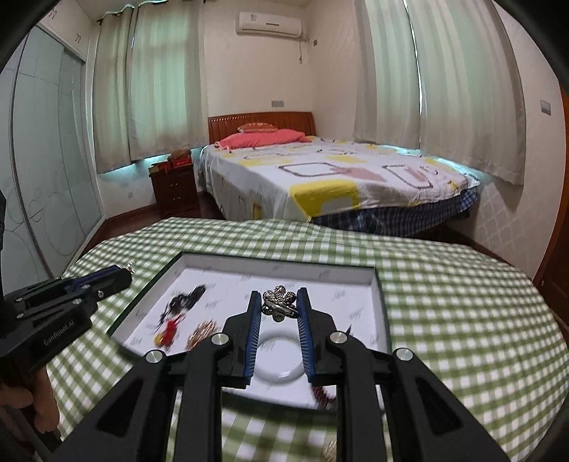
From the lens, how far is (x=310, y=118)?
2553 mm

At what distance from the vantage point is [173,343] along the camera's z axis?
9.24 inches

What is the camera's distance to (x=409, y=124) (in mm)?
1295

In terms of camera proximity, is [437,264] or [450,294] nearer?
[450,294]

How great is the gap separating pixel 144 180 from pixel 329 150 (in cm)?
200.3

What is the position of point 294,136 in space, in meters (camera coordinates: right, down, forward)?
(0.179, -1.112, 2.063)

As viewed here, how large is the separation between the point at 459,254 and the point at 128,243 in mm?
836

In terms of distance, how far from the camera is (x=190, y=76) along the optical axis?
5.547ft

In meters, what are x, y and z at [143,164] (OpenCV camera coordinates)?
(-1.505, -0.887, 1.985)

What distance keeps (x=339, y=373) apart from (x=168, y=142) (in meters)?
2.526

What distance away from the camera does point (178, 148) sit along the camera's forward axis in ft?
6.700

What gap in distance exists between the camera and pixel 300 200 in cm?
54.5

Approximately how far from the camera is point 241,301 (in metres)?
0.302

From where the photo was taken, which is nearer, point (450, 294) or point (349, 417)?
point (349, 417)

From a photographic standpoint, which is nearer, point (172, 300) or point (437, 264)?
point (172, 300)

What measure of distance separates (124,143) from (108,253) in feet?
6.579

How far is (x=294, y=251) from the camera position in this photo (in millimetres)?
402
